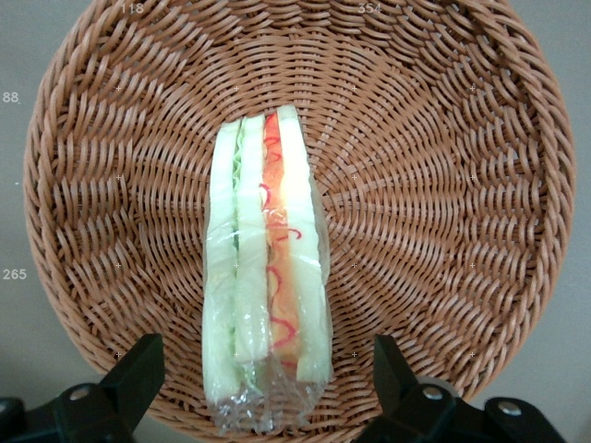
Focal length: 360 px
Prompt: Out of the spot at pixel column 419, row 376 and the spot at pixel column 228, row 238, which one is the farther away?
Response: the spot at pixel column 419, row 376

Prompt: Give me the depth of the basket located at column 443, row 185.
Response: 22.9 centimetres

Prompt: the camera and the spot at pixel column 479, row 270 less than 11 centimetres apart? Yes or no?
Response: no

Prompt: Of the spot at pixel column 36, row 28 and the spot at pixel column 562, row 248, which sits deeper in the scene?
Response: the spot at pixel column 36, row 28

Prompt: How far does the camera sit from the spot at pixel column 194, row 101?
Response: 22.2 centimetres

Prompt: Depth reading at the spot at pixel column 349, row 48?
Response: 21.7 centimetres

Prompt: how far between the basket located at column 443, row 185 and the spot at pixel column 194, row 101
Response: 16.6 centimetres

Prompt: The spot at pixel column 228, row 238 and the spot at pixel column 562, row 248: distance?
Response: 17.5 centimetres

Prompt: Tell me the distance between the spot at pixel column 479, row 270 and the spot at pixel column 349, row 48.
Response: 15.8 centimetres

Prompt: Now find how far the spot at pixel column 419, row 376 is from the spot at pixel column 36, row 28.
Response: 32.4 centimetres

